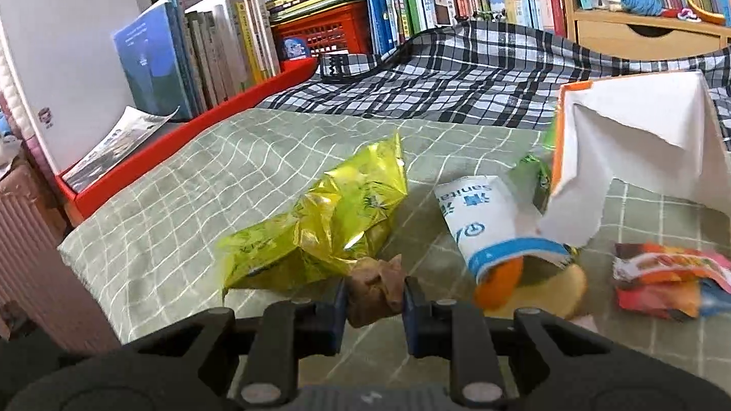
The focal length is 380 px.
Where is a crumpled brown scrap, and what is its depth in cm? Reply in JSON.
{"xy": [375, 289], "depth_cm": 12.4}
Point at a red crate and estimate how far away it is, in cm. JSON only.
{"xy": [327, 32], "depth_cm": 69.6}
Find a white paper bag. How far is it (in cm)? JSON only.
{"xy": [642, 144], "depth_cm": 18.2}
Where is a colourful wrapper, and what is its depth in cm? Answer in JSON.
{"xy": [678, 281], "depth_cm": 14.4}
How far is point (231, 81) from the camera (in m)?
0.687
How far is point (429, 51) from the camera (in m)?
0.610
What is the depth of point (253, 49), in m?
0.722
